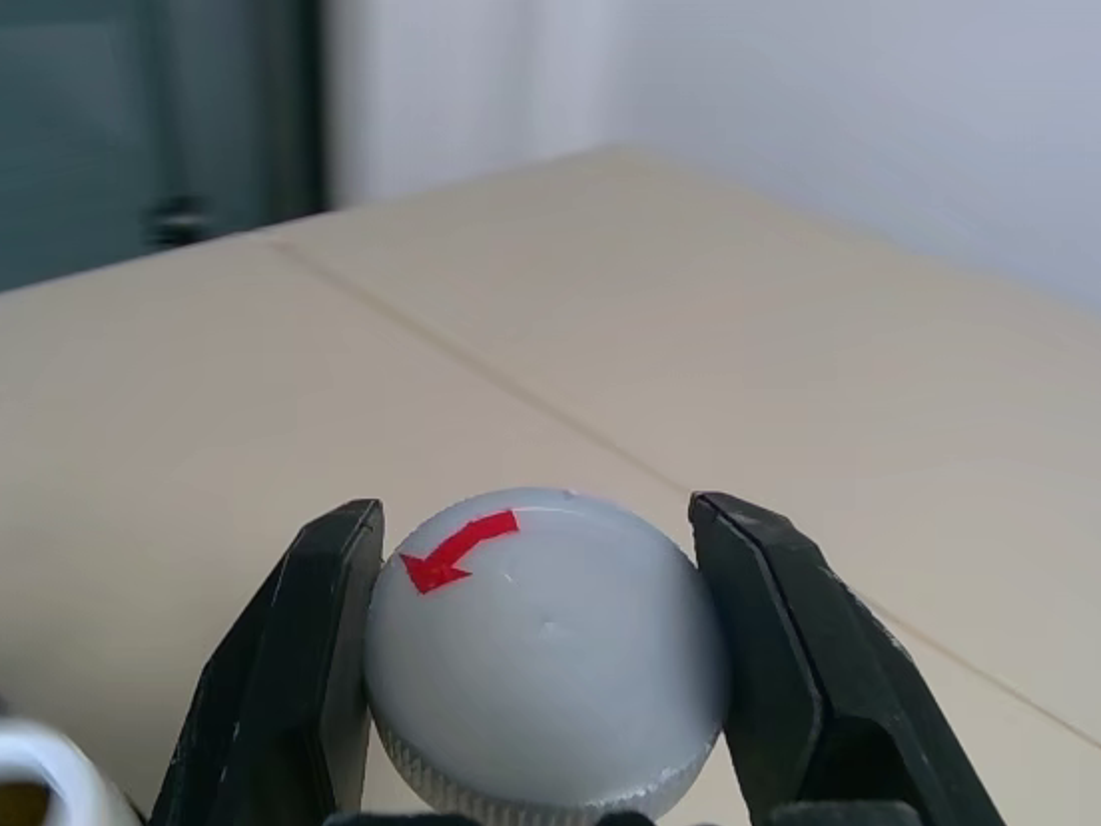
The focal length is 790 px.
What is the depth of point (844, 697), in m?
0.08
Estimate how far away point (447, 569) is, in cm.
11.0
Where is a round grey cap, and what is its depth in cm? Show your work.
Position in the image: (539, 667)
Endpoints: (366, 651), (725, 680)
Size in the image = √((725 - 366)² + (680 - 651)²) = 360 px
True size ≈ 4.8 cm
Distance from the camera = focal length · true size / size in the image = 790 · 4.8 / 360 = 10.5 cm
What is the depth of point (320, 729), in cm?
8.0
